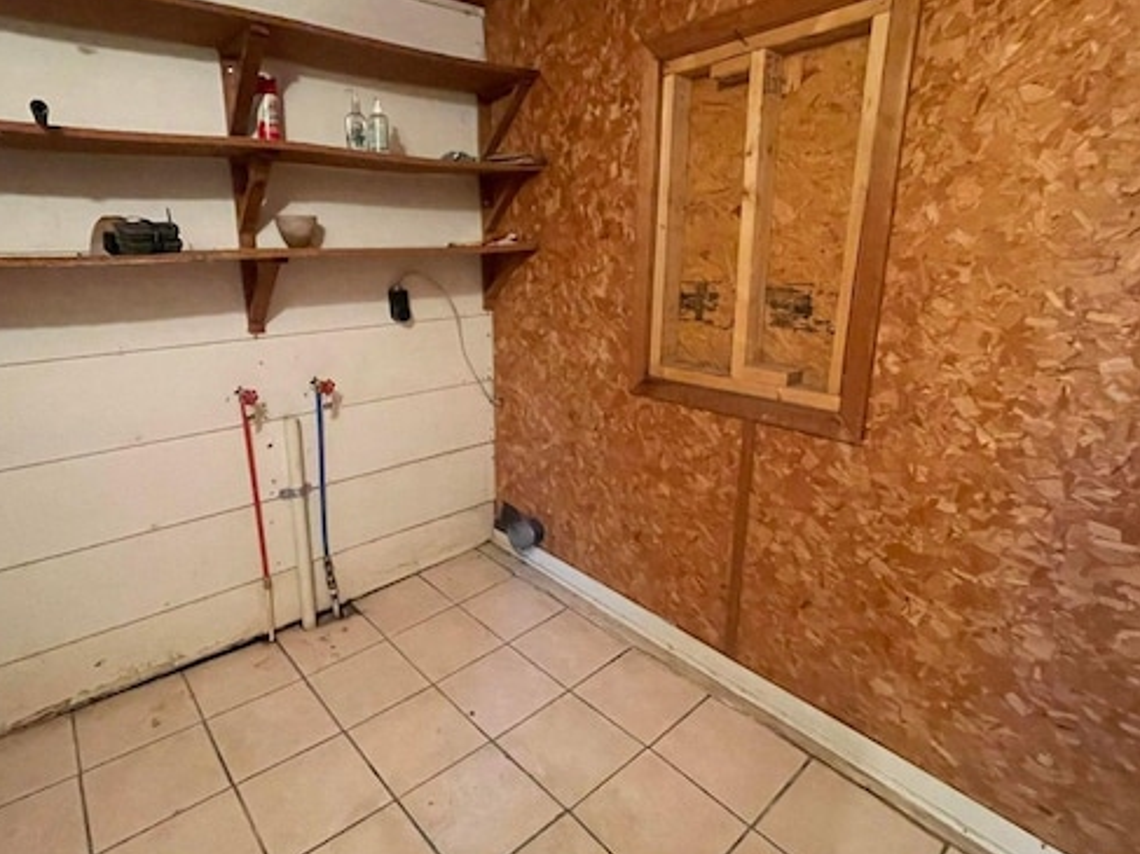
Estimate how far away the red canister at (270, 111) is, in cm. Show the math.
Edges: (270, 74), (270, 141)
Real size ≈ 19.7 cm
Size in pixels = 141 - 74 = 67 px
Focal length ≈ 590 px
Depth = focal length * real size / size in pixels = 590 * 19.7 / 67 = 173.5 cm
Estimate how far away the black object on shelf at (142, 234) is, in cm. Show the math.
Edges: (101, 236), (181, 236)
Real size ≈ 20.5 cm
Size in pixels = 181 - 101 = 80 px
Depth = focal length * real size / size in pixels = 590 * 20.5 / 80 = 151.2 cm
